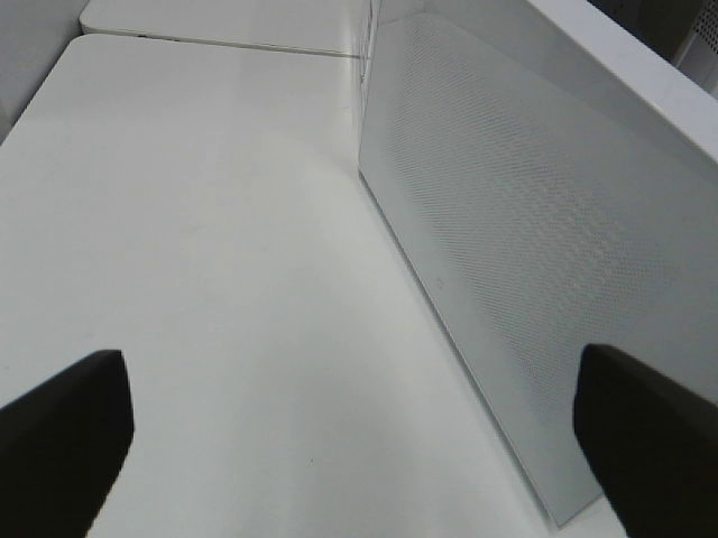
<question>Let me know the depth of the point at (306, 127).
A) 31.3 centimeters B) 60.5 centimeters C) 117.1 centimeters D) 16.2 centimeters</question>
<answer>B</answer>
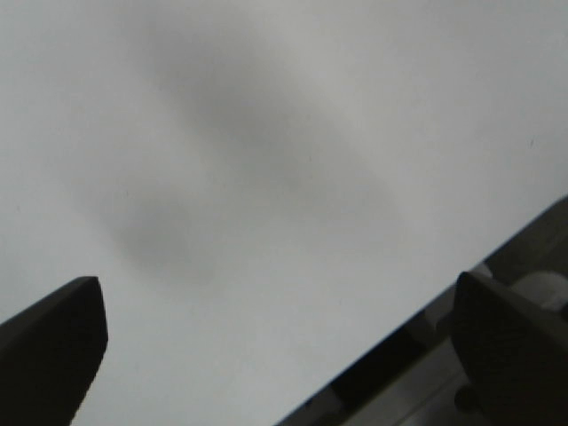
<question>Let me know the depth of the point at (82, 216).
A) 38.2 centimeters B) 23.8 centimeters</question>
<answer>B</answer>
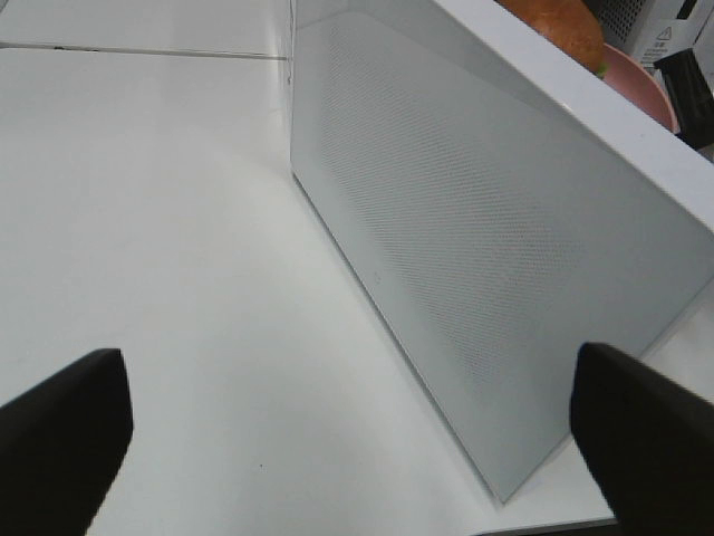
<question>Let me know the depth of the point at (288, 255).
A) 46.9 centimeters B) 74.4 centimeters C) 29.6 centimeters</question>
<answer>A</answer>
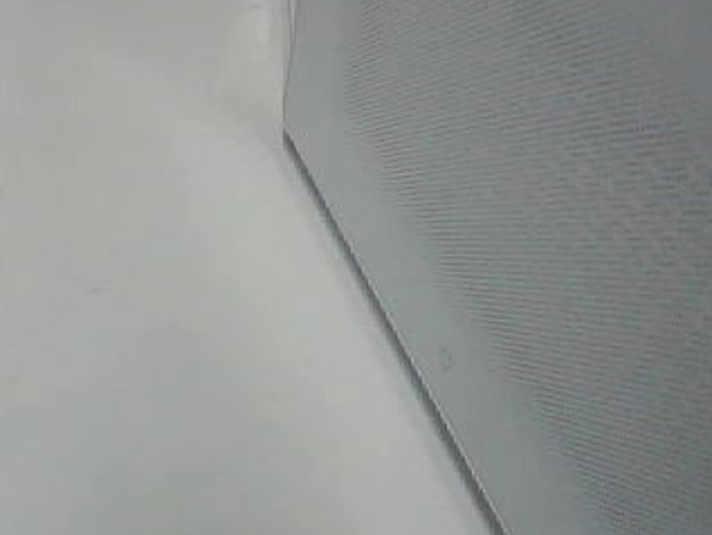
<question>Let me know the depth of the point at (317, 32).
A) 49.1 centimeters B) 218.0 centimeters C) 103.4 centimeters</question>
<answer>A</answer>
